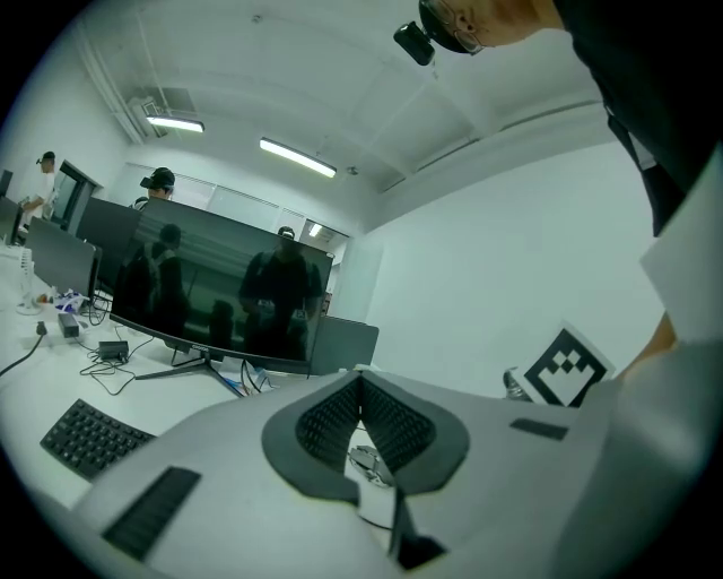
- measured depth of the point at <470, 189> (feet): 5
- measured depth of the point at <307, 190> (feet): 9
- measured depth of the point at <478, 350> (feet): 3
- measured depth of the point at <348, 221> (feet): 11
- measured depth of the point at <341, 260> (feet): 11
